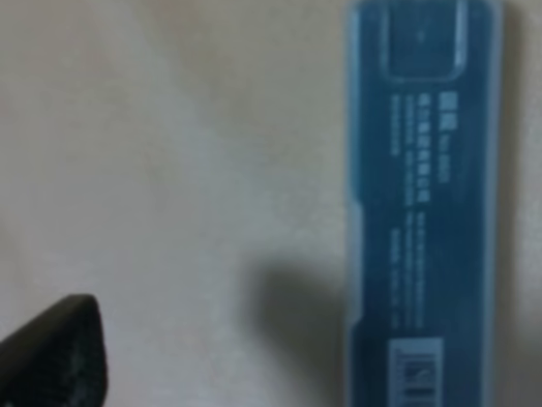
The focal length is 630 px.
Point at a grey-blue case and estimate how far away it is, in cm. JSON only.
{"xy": [426, 45], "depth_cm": 13.7}
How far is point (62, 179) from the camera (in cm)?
15.9
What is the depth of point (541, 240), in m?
0.159
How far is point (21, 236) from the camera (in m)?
0.161
